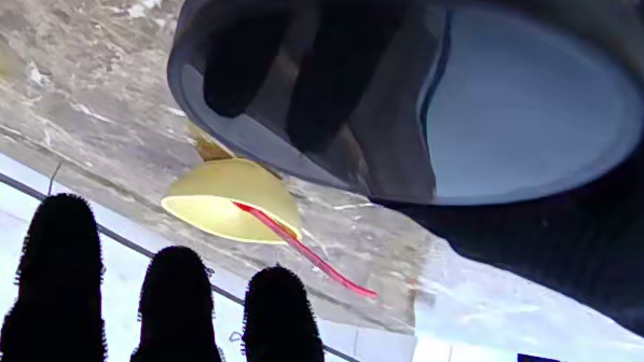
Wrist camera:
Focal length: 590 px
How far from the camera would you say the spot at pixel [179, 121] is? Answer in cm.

36.6 centimeters

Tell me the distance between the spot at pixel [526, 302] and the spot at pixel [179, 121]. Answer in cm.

37.2 centimeters

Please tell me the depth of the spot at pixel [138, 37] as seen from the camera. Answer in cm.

27.8 centimeters

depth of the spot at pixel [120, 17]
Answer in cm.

26.6 centimeters

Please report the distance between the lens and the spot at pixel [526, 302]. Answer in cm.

58.3 centimeters

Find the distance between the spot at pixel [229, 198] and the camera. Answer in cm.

38.9 centimeters

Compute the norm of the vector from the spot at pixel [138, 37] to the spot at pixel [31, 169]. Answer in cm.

32.4 centimeters

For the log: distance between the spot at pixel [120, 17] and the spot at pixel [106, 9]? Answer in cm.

0.8 centimeters

